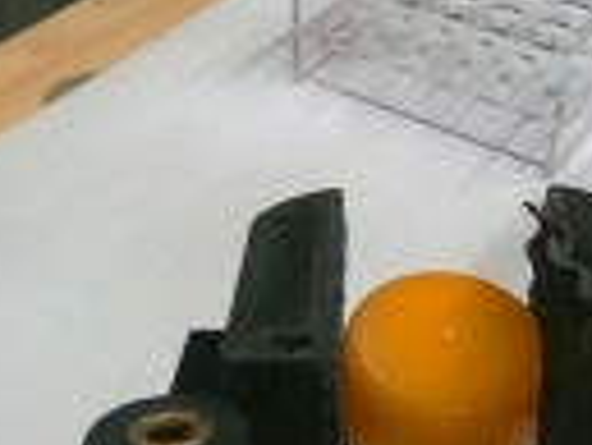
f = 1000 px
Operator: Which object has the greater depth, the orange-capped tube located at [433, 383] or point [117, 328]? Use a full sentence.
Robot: In terms of distance to the camera, between the orange-capped tube located at [433, 383] and point [117, 328] the larger belongs to point [117, 328].
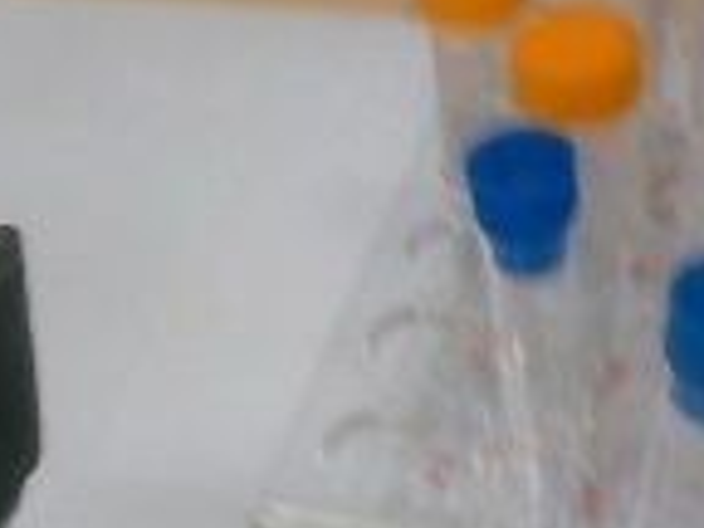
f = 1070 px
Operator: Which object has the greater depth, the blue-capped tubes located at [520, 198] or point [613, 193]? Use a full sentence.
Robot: In terms of distance to the camera, between the blue-capped tubes located at [520, 198] and point [613, 193] the larger belongs to point [613, 193].
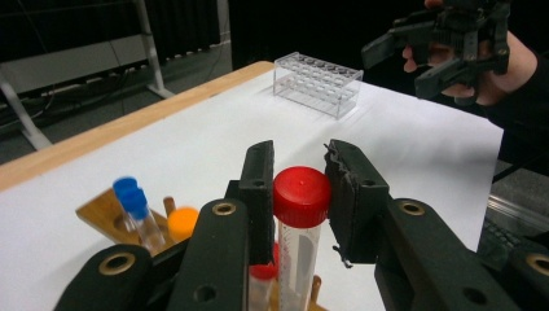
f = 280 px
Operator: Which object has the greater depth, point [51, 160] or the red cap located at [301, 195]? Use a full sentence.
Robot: In terms of distance to the camera, between point [51, 160] and the red cap located at [301, 195] the larger belongs to point [51, 160].
